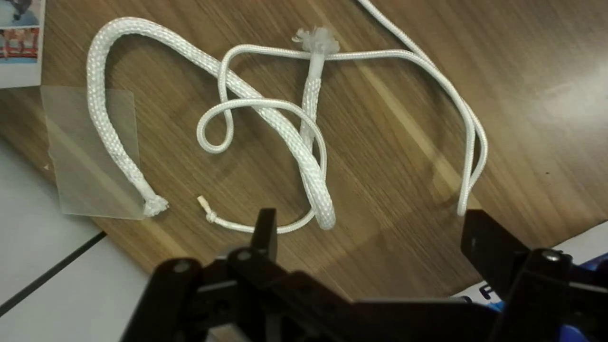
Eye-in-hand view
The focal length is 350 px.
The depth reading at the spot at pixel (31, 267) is 31.6 cm.
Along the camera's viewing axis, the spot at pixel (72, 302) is 32.7 cm out.
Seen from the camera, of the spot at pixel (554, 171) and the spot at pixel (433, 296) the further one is the spot at pixel (433, 296).
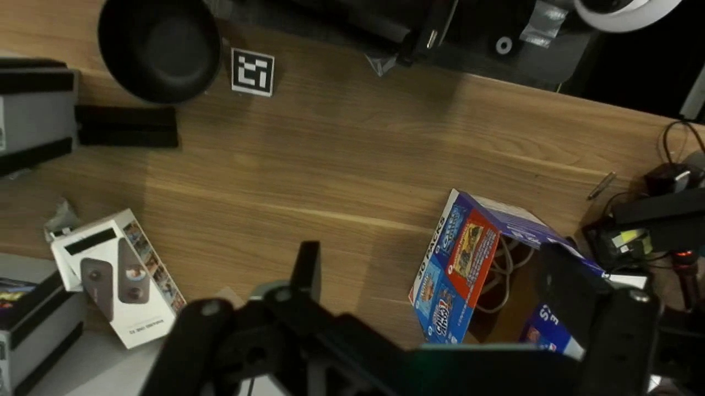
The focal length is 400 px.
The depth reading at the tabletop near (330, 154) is 70.8 cm.
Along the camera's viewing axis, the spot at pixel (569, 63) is 49.3 cm out.
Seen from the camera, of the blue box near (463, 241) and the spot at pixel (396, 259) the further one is the spot at pixel (396, 259).
